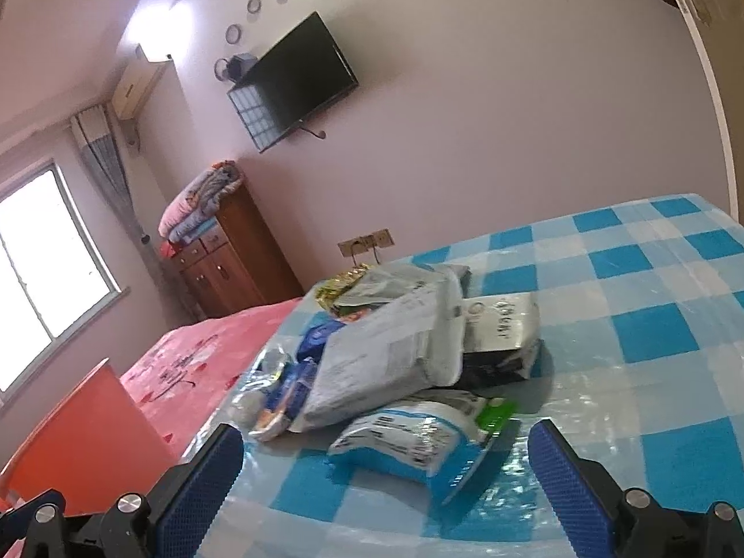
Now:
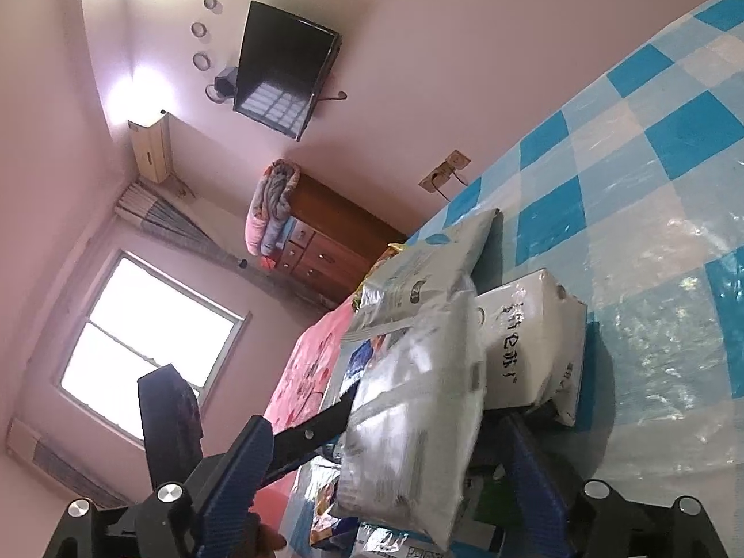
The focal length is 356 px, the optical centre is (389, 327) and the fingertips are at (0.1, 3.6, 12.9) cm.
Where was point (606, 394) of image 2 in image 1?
[548, 365]
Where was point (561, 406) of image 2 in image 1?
[525, 361]
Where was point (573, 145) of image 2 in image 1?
[535, 247]
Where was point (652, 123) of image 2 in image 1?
[594, 250]
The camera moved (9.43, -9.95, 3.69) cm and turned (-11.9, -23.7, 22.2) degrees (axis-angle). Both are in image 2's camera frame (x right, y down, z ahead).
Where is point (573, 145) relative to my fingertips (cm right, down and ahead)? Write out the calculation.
Same point in image 1: (535, 247)
Lens distortion: too large to triangulate
Depth ≈ 21.8 cm
Right of the camera ≈ 14.0 cm
Down from the camera ≈ -13.8 cm
From the fingertips = (right, down, depth) - fingertips = (14.0, -13.8, 21.8) - (0.1, 3.6, 12.9) = (13.9, -17.4, 8.9) cm
If I closed now, would that point be between the fingertips? no
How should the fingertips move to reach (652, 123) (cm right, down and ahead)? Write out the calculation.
Same point in image 1: (594, 250)
Lens distortion: too large to triangulate
Depth ≈ 14.5 cm
Right of the camera ≈ 16.1 cm
Down from the camera ≈ -12.5 cm
From the fingertips = (right, down, depth) - fingertips = (16.1, -12.5, 14.5) - (0.1, 3.6, 12.9) = (16.0, -16.1, 1.6) cm
If I closed now, would that point be between the fingertips? no
